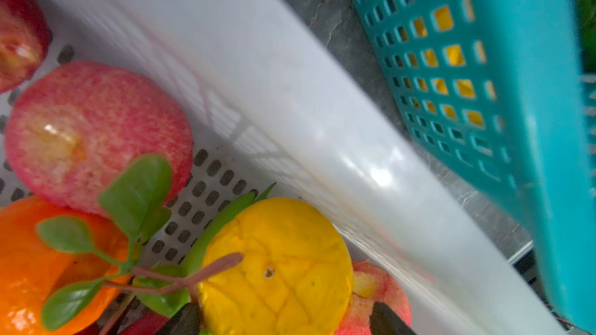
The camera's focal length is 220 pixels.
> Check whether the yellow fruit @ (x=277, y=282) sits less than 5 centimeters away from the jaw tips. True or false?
True
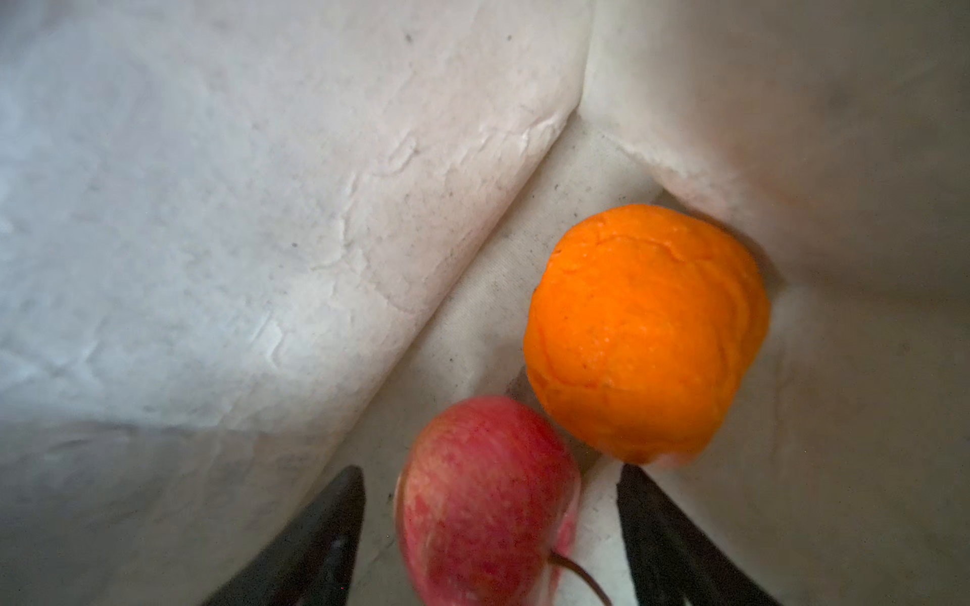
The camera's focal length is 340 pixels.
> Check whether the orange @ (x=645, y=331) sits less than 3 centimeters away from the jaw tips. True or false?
False
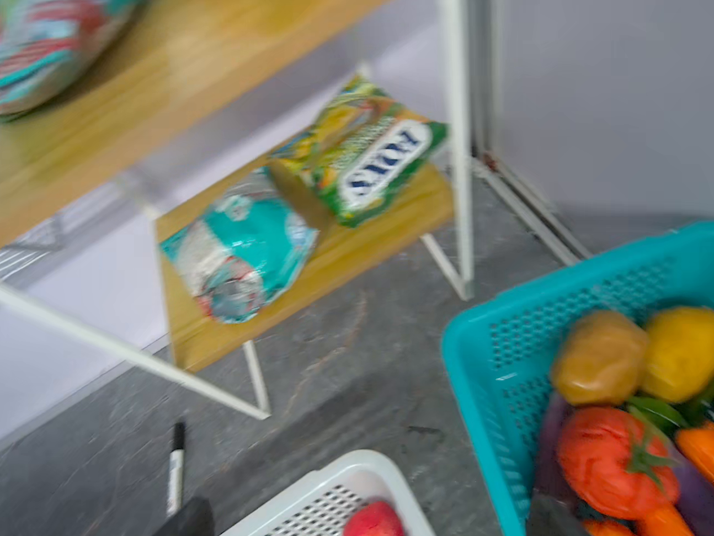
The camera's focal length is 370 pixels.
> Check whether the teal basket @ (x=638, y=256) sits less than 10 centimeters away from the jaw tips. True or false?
False
